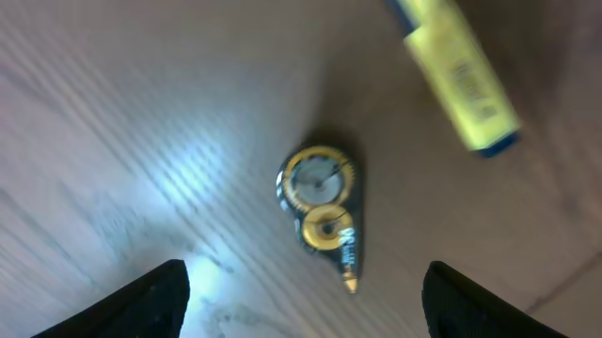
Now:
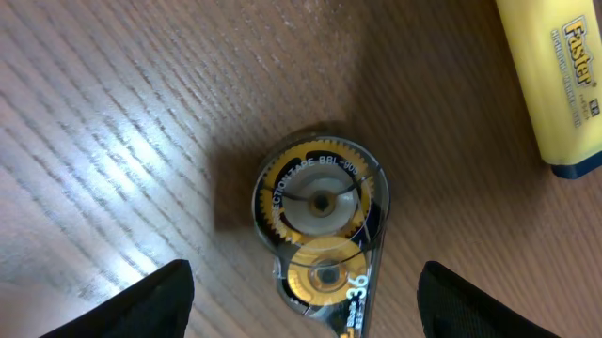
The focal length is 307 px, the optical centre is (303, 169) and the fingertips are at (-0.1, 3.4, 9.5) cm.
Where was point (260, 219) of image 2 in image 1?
[285, 197]
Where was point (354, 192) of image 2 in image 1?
[338, 177]
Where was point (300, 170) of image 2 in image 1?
[303, 166]
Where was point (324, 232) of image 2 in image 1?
[323, 202]
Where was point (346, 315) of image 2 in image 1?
[341, 255]
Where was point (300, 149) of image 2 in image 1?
[302, 154]
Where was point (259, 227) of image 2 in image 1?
[285, 202]
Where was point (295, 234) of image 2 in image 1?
[305, 205]
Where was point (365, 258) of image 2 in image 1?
[350, 216]
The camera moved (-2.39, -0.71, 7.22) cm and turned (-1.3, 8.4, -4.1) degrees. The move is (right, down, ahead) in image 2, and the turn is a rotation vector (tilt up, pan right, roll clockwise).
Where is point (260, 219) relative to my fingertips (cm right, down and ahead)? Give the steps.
Same point in image 1: (285, 197)
Lens distortion: small
Corrected for the turn = (285, 197) rotated by (1.3, -8.4, 4.1) degrees = (237, 187)
Disparity in y = 187 - 219 = -32 px
Pixels from centre = 187 - 169 = 18 px
Depth = (focal length · move down - pixels from centre · move ahead) / disparity = (307 · (-0.71) - 18 · 7.22) / (-32) = (-217.97 - 129.96) / (-32) = -347.93 / (-32) = 10.9 cm
Right of the camera = (x - centre x) · depth / focal length = (260 - 303) · 10.9 / 307 = -1.5 cm
Down from the camera = (y - centre y) · depth / focal length = (219 - 169) · 10.9 / 307 = 1.8 cm
From the fingertips = (right, down, depth) - fingertips = (-1.5, 1.8, 10.9) - (-0.1, 3.4, 9.5) = (-1.4, -1.6, 1.4) cm
Between the fingers? no
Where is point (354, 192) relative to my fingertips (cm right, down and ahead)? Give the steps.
Same point in image 1: (338, 177)
Lens distortion: small
Corrected for the turn = (338, 177) rotated by (1.3, -8.4, 4.1) degrees = (292, 171)
Disparity in x = 292 - 354 = -62 px
Pixels from centre = 292 - 303 = -11 px
Depth = (focal length · move right - pixels from centre · move ahead) / disparity = (307 · (-2.39) - (-11) · 7.22) / (-62) = (-733.73 - (-79.42)) / (-62) = -654.31 / (-62) = 10.6 cm
Right of the camera = (x - centre x) · depth / focal length = (354 - 303) · 10.6 / 307 = 1.8 cm
Down from the camera = (y - centre y) · depth / focal length = (192 - 169) · 10.6 / 307 = 0.8 cm
From the fingertips = (right, down, depth) - fingertips = (1.8, 0.8, 10.6) - (-0.1, 3.4, 9.5) = (1.9, -2.6, 1.1) cm
Between the fingers? no
